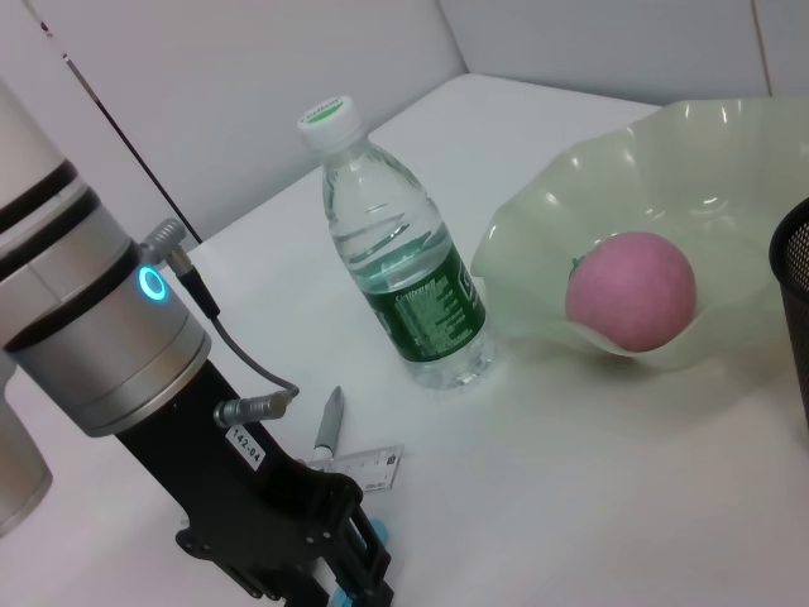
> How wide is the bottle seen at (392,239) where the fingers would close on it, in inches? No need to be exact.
2 inches
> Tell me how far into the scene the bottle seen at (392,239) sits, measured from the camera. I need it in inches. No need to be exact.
16 inches
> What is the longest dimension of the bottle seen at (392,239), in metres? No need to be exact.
0.18 metres
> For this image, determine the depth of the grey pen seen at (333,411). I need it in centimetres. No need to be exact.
48 centimetres
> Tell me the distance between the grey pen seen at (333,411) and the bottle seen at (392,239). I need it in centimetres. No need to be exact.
13 centimetres
